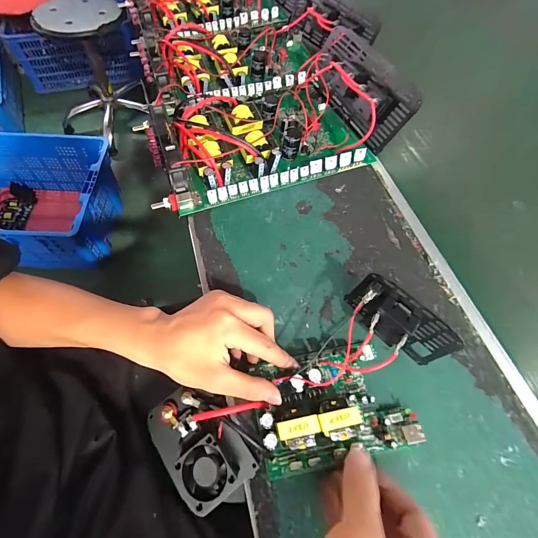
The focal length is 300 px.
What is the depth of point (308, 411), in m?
0.243
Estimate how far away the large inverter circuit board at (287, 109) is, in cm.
41.9
